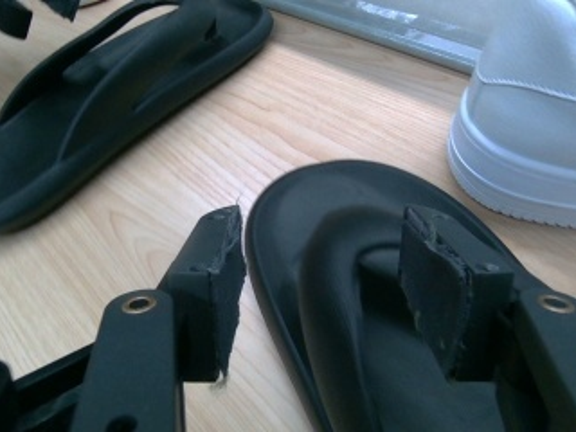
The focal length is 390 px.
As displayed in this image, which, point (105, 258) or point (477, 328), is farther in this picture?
point (105, 258)

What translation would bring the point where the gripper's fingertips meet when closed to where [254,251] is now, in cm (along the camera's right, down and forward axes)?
(-2.6, 1.1, 8.6)

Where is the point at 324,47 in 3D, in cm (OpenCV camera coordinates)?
(3.0, -13.8, 32.0)

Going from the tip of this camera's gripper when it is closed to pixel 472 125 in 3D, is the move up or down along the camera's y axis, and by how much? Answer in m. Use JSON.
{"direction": "up", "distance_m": 0.051}

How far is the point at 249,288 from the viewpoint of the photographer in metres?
0.204

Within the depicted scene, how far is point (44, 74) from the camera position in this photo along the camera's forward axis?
0.937ft

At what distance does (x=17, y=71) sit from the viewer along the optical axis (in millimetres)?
378

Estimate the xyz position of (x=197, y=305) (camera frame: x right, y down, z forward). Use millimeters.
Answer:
(-17, 16, 71)

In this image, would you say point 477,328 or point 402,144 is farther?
point 402,144

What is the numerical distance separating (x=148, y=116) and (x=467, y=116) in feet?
0.672

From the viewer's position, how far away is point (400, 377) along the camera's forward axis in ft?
0.475

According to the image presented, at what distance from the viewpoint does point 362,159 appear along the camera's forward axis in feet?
0.800

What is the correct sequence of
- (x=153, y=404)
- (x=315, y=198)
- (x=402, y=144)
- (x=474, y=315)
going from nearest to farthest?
1. (x=153, y=404)
2. (x=474, y=315)
3. (x=315, y=198)
4. (x=402, y=144)

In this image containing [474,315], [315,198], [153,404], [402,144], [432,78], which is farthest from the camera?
[432,78]

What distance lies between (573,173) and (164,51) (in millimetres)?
246

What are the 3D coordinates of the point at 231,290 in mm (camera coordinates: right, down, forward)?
(-12, 16, 83)

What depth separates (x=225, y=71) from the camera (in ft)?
1.006

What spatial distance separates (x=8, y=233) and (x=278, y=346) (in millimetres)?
200

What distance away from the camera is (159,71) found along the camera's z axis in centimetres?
26.7

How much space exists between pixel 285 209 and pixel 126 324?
152 millimetres

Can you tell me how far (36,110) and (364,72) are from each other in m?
0.242

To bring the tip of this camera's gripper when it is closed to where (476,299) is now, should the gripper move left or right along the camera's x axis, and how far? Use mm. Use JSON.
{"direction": "right", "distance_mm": 24}

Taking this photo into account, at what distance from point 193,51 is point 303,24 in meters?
0.108

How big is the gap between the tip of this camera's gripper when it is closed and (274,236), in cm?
9.1

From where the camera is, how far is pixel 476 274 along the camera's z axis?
68 millimetres

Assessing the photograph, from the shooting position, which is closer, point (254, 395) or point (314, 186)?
point (254, 395)

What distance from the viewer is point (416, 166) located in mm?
233
